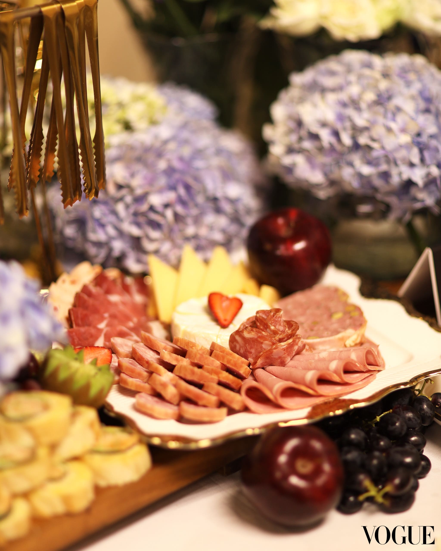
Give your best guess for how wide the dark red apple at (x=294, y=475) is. ~70 mm
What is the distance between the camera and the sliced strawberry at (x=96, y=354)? ~639 mm
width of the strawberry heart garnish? ~30 mm
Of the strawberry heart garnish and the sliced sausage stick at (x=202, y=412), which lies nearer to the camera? the sliced sausage stick
